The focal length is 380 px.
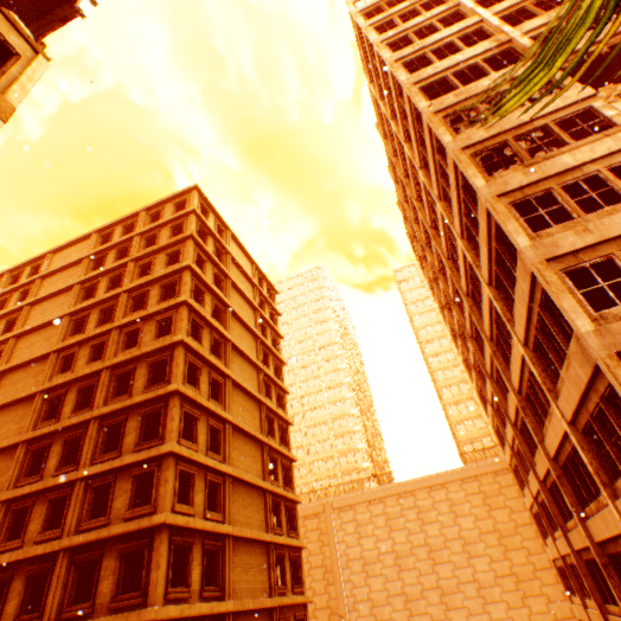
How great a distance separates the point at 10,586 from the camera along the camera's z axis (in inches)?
687

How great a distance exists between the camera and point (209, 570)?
1951cm

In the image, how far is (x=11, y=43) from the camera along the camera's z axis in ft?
28.8

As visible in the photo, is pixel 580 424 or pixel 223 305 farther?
pixel 223 305

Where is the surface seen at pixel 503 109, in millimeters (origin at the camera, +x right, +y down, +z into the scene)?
(987, -1036, 1905)

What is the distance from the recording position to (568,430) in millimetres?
12583

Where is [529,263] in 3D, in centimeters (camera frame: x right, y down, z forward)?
(619, -136, 1074)

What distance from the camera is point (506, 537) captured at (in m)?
43.6

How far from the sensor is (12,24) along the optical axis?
8.95 meters

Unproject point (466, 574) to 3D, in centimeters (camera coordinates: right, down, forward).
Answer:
(1712, 2889, 4325)

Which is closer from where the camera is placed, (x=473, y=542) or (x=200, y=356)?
(x=200, y=356)

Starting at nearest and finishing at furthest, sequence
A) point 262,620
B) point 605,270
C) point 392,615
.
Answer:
point 605,270
point 262,620
point 392,615

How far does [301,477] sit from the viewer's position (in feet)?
213

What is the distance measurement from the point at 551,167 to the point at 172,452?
18956 mm

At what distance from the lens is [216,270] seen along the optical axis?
2932 centimetres

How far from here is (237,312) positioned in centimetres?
2987

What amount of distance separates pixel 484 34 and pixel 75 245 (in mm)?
33992

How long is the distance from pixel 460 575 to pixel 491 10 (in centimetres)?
5140

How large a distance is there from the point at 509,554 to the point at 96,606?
43.2 m

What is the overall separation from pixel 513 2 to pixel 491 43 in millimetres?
3599

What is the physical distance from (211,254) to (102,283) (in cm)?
836

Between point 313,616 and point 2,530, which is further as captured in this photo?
point 313,616

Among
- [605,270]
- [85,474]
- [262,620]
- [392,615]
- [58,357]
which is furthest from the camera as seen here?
[392,615]
